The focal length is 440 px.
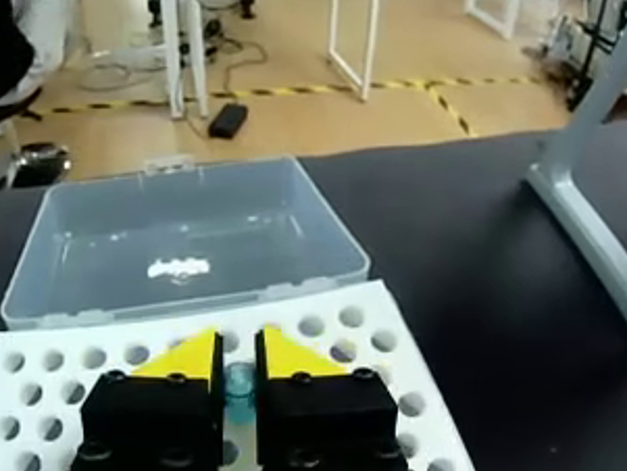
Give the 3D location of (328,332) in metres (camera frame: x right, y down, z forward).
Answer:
(0.005, 0.029, 0.132)

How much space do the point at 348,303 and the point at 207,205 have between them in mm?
113

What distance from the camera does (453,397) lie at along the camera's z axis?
0.19 m

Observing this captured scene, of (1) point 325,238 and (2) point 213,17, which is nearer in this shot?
(1) point 325,238

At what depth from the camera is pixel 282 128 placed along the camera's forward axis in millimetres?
1678

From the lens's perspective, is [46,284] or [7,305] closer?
[7,305]

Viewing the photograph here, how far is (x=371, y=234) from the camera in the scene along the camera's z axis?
0.25m

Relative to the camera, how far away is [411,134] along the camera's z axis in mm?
1726

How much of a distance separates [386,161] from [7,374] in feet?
0.86

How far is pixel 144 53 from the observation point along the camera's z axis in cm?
185.8

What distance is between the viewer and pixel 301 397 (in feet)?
0.28

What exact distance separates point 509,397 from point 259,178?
168mm

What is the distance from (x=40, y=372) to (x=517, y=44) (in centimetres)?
323.6

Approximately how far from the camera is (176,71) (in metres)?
1.56

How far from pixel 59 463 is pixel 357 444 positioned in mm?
75

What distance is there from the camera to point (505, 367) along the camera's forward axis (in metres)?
0.20

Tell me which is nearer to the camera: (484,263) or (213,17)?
(484,263)

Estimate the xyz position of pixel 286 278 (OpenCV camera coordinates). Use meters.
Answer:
(-0.013, 0.021, 0.212)

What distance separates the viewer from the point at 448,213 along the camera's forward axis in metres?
0.27

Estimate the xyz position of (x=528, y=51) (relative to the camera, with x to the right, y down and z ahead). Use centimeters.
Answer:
(152.0, -116.9, 259.0)

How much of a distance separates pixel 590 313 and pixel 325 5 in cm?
308.8

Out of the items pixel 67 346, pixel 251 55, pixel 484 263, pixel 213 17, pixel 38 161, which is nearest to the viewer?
pixel 67 346

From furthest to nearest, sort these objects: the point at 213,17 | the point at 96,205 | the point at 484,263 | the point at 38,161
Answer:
the point at 213,17, the point at 38,161, the point at 484,263, the point at 96,205
